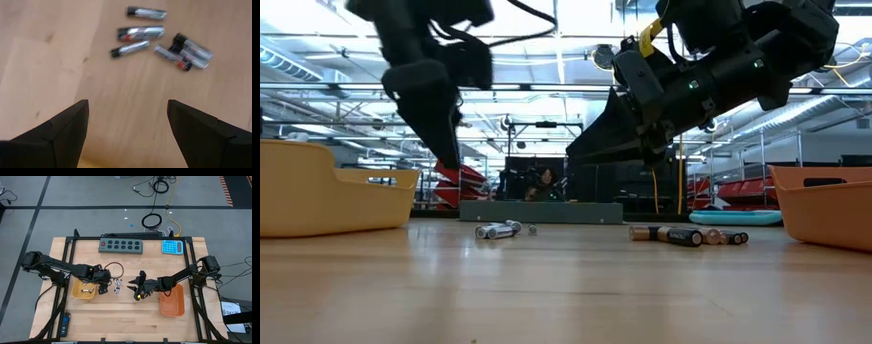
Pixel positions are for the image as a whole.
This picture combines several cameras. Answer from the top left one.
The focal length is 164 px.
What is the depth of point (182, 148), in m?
0.090
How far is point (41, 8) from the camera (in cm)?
19.2
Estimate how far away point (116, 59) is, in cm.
18.3
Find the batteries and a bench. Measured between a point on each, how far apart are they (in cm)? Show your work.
Batteries: at (158, 35), depth ≈ 17.4 cm
Bench: at (29, 62), depth ≈ 19.0 cm
Offset in the image plane ≈ 14.9 cm
Depth offset = 19.0 − 17.4 = 1.6 cm
Total distance = √(offset in the image plane² + depth offset²) = √(14.9² + 1.6²) = 15.0 cm
